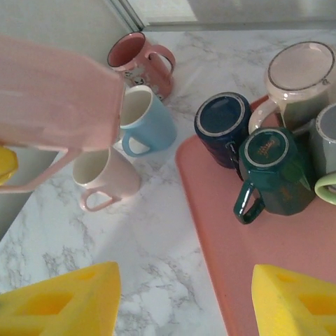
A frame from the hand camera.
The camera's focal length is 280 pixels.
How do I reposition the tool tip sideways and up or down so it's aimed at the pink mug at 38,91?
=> left: 0.098 m and up: 0.044 m
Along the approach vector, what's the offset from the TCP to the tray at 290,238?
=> ~0.215 m
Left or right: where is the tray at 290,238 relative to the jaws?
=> right
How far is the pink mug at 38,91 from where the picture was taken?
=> ~0.179 m
